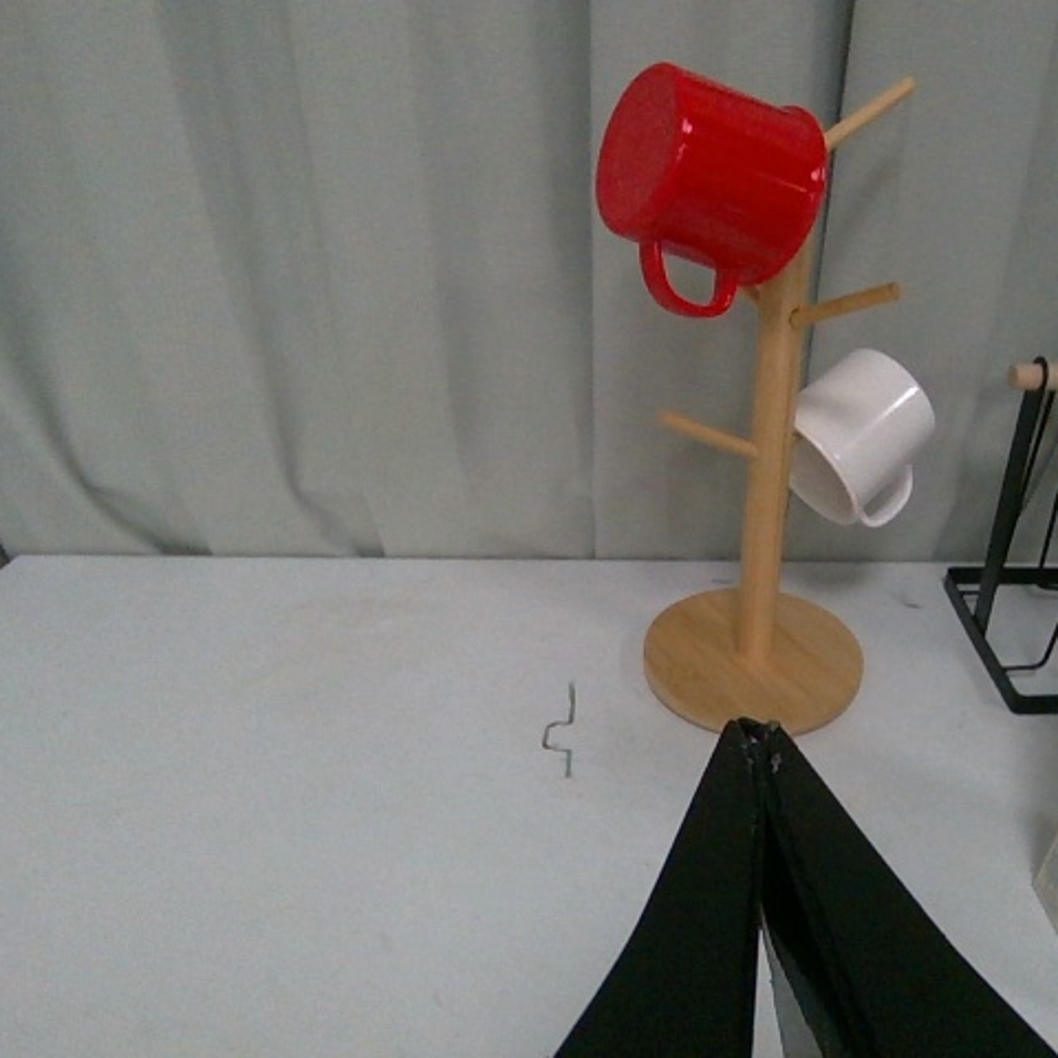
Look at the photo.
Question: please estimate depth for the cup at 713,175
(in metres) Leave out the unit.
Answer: 0.324

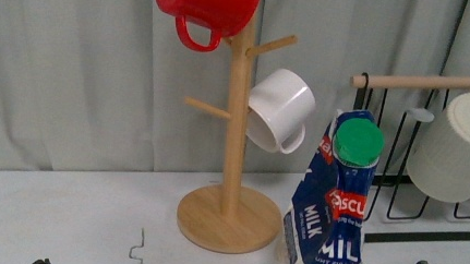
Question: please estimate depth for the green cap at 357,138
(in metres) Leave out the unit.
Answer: 0.279

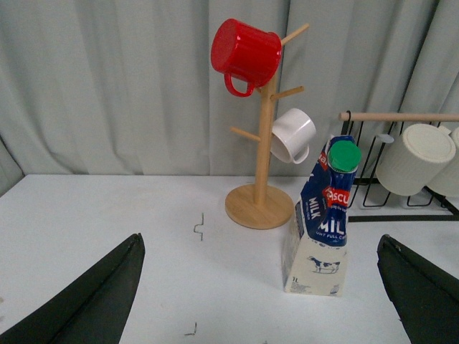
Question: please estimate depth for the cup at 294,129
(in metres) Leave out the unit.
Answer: 0.457

